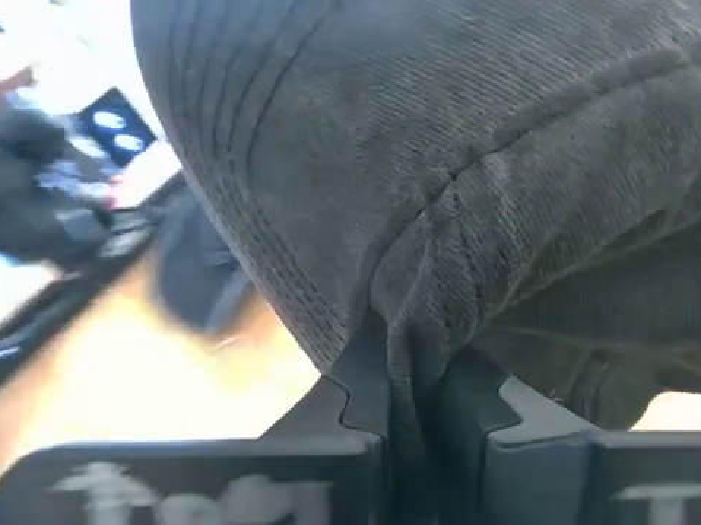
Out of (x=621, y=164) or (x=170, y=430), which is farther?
(x=170, y=430)

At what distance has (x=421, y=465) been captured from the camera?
7.9 cm

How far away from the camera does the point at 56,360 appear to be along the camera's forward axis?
55.5cm

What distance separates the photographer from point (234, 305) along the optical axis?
0.508 m

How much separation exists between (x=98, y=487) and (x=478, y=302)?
0.066 meters

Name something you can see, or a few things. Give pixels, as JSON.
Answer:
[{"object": "stitched brim", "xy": [237, 174]}]

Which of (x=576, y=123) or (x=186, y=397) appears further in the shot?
(x=186, y=397)

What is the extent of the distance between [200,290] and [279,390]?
162mm

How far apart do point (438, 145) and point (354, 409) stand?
0.055m

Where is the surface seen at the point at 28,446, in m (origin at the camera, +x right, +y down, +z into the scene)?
(-0.330, 0.189, 0.492)

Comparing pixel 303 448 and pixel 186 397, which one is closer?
pixel 303 448

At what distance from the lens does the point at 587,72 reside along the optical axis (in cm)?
9.3

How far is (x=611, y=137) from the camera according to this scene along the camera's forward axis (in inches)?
3.57

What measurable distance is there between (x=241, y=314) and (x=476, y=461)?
17.93 inches

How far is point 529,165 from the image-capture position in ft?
0.289

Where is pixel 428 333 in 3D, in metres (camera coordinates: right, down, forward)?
(0.014, 0.013, 0.084)

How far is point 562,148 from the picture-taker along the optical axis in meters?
0.089

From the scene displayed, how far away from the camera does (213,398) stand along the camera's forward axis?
0.449 meters
